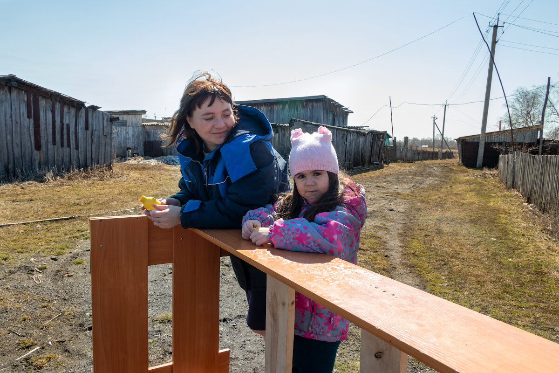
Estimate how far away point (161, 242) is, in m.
2.049
